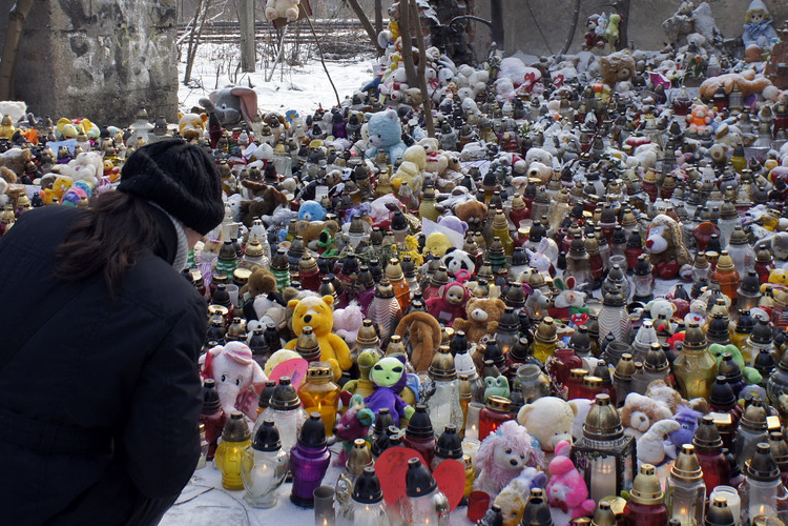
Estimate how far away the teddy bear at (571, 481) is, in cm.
253.7
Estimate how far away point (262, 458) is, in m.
2.795
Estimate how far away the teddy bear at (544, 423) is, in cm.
274.6
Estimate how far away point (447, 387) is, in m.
3.025
